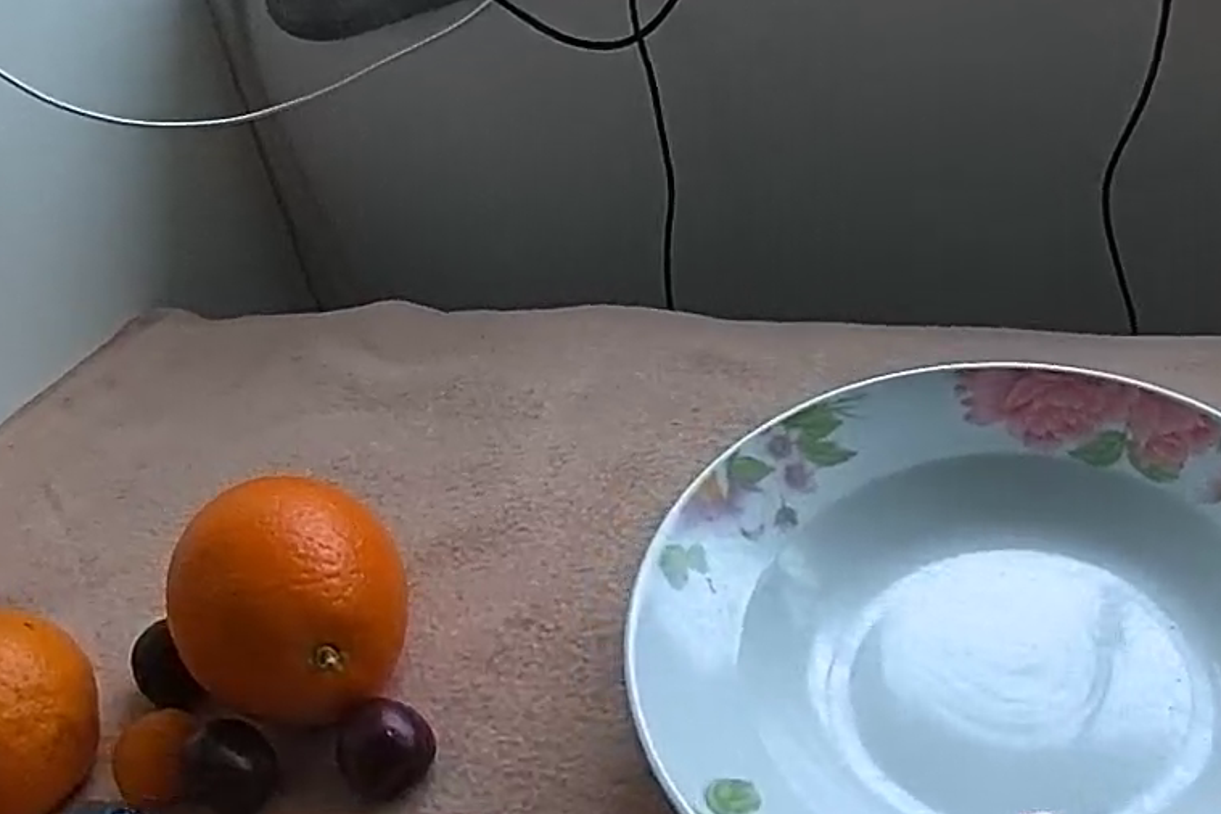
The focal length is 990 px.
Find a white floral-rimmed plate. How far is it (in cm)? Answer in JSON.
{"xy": [967, 599], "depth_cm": 23.2}
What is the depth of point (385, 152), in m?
0.544
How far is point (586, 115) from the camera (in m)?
0.476
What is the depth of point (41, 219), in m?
0.441
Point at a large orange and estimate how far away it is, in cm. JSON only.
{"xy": [288, 584], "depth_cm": 22.7}
